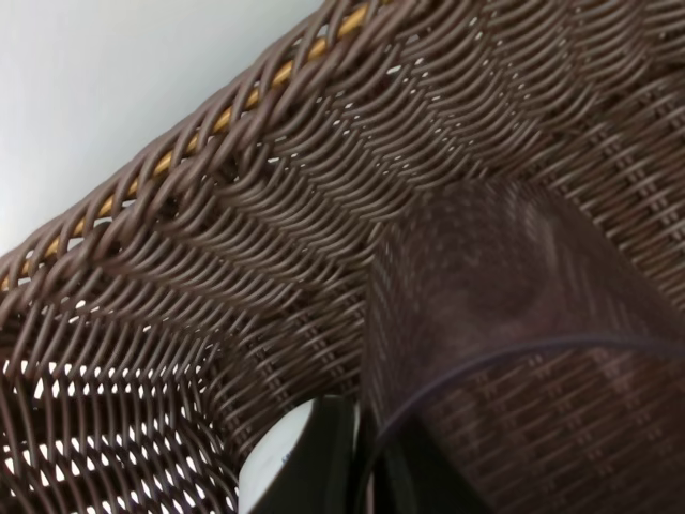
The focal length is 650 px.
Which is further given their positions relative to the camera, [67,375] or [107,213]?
[67,375]

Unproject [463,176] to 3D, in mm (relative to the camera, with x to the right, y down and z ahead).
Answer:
(43, -27, 228)

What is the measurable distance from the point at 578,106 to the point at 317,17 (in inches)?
4.06

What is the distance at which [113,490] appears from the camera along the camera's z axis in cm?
20.7

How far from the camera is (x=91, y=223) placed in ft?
0.561

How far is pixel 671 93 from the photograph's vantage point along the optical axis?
0.218 m

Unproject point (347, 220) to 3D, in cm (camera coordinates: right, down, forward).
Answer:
(0.2, -1.2, 22.2)

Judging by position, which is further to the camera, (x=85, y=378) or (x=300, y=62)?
(x=85, y=378)

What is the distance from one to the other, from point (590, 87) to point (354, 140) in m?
0.084

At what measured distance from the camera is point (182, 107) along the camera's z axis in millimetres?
259

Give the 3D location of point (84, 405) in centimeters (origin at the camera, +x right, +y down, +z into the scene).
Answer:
(-8.2, 4.8, 20.9)

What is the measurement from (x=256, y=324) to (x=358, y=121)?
0.097 metres

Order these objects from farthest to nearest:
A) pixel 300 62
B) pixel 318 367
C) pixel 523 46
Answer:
1. pixel 318 367
2. pixel 523 46
3. pixel 300 62

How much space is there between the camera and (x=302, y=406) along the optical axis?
22.3 centimetres

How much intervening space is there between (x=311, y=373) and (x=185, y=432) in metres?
0.051

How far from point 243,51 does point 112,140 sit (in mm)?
63

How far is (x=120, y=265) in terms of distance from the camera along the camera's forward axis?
0.605ft

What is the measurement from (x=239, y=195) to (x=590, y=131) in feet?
0.406

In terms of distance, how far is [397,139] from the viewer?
0.200 metres

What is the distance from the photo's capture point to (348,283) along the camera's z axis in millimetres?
241

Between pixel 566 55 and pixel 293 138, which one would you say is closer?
pixel 293 138

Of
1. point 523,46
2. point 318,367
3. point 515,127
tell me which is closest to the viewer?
point 523,46

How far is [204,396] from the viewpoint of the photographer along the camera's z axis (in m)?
0.252
